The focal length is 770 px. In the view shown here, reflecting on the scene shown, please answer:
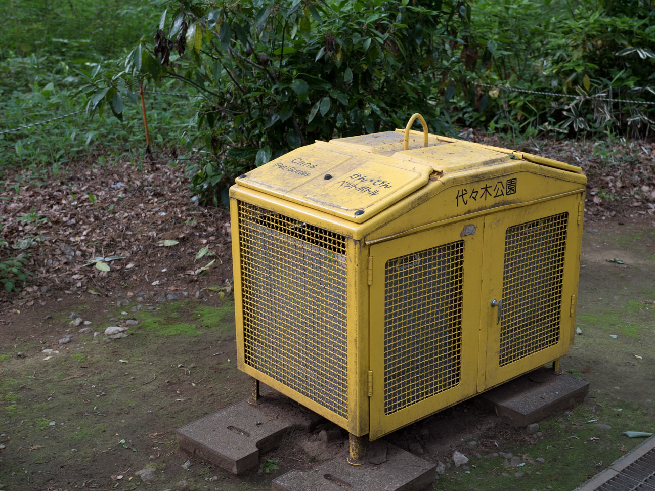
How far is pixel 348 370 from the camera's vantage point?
3282mm

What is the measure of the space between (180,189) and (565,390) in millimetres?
4149

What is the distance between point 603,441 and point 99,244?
4.06 meters

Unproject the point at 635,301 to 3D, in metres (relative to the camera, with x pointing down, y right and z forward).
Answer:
(0.40, 2.23, 5.39)

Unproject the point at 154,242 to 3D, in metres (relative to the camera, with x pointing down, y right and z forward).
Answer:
(-0.02, -1.33, 6.22)

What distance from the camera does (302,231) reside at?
3.42m

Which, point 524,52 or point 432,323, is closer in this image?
point 432,323

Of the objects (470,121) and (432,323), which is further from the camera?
(470,121)

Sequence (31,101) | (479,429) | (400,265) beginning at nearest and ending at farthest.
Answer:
(400,265), (479,429), (31,101)

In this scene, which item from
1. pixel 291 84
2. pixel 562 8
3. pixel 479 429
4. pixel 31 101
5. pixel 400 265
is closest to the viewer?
pixel 400 265

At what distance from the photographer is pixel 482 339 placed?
11.9 feet

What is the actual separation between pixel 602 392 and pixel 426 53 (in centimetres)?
283

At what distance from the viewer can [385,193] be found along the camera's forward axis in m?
3.19

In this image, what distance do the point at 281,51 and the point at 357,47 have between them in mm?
593

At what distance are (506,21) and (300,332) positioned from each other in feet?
22.8

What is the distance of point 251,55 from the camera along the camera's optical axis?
224 inches

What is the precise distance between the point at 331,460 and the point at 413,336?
0.68m

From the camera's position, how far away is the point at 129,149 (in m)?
8.21

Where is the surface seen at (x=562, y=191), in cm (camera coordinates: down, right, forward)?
(-27, 117, 376)

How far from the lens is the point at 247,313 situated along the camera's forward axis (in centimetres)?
386

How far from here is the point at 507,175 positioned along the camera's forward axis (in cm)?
350

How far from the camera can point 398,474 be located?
131 inches
